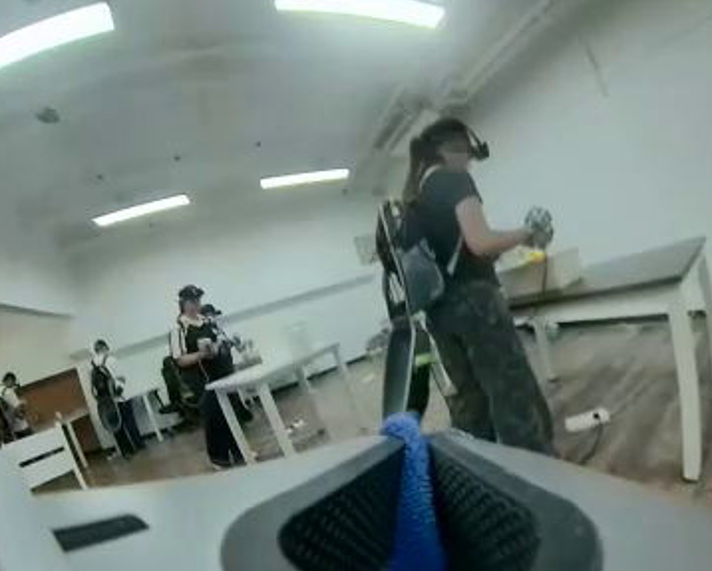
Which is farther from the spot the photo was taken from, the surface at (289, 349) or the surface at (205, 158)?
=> surface at (205, 158)
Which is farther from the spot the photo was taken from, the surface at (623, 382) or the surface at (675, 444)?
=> surface at (623, 382)
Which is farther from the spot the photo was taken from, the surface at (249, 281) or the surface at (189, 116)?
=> surface at (249, 281)
